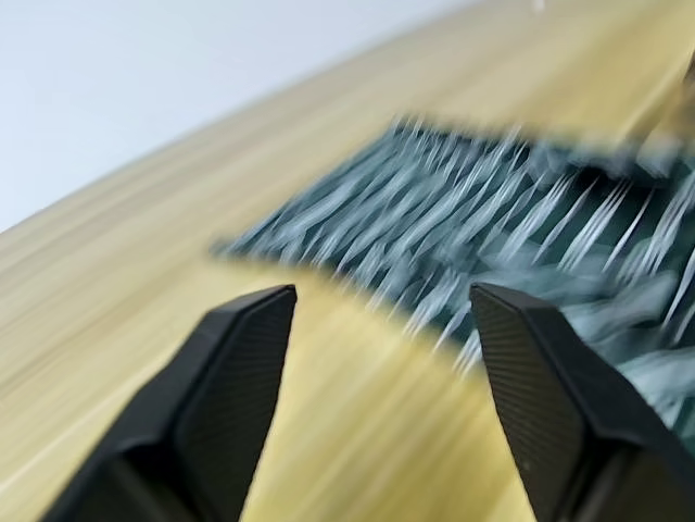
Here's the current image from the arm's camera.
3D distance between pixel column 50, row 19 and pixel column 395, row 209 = 53.5 centimetres.
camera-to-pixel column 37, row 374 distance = 26.0 centimetres.
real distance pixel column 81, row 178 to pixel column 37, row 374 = 38.3 centimetres.
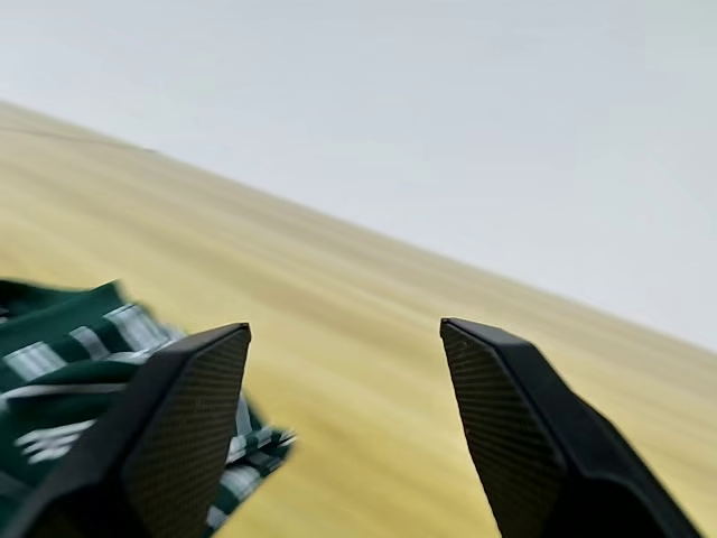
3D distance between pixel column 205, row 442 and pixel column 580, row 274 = 65.2 centimetres.
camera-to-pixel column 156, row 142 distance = 74.8 centimetres.
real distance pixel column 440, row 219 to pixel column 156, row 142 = 63.7 centimetres.
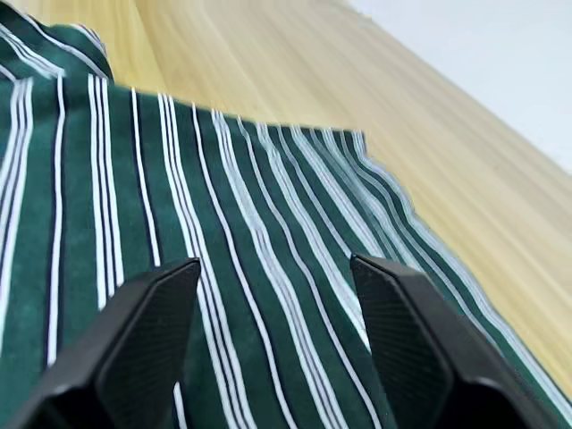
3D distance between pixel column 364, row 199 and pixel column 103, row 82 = 18.5 centimetres.
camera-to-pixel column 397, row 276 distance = 7.0 centimetres.
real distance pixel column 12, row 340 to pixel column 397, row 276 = 11.7 centimetres.
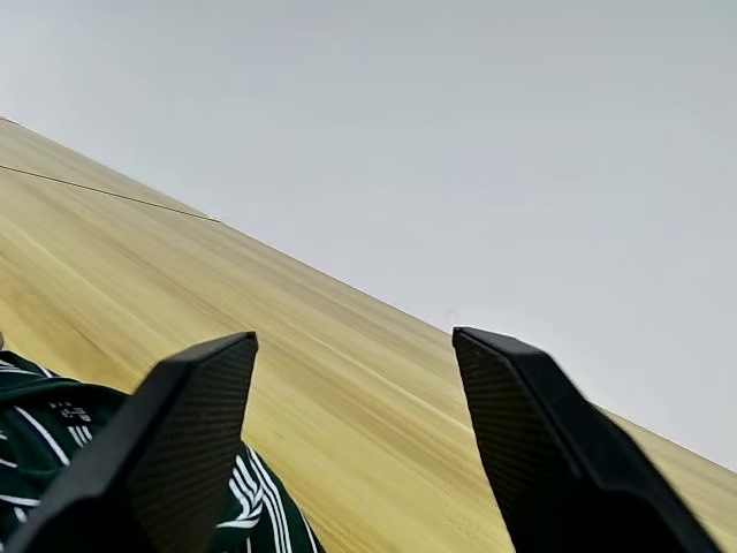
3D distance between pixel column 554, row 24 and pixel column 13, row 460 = 77.8 centimetres.
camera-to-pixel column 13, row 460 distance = 14.8 centimetres.
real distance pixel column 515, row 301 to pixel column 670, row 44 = 43.2 centimetres.
